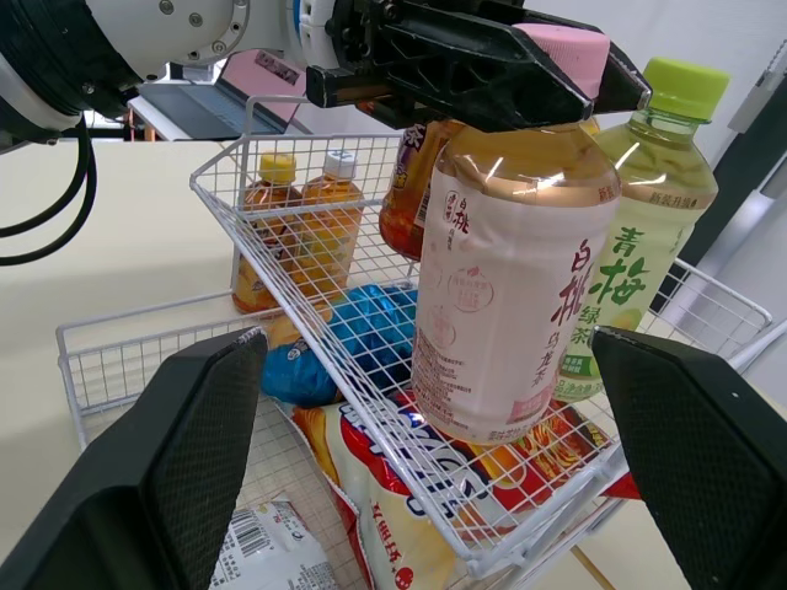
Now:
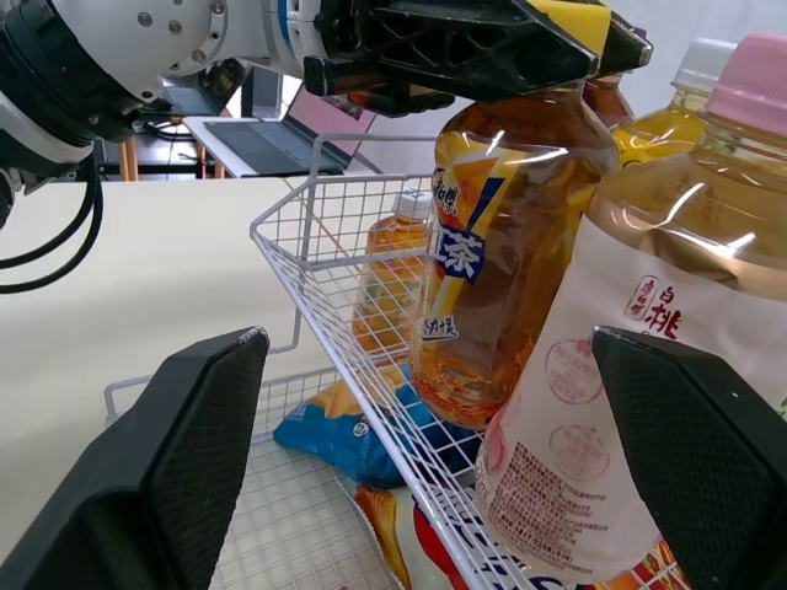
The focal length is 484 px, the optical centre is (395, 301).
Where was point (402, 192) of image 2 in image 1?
[328, 150]
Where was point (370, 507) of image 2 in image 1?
[304, 422]
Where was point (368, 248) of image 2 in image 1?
[299, 202]
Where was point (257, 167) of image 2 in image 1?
[190, 131]
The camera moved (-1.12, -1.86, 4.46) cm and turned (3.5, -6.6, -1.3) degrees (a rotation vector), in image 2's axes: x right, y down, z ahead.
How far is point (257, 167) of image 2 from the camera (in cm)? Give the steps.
In image 1: (190, 131)
Lens distortion: small
Without the rotation = (190, 131) rotated by (-3.5, 6.6, 1.3) degrees = (259, 166)
Parallax in x = 259 - 257 = 2 px, too small to triangulate
Depth: about 107.3 cm
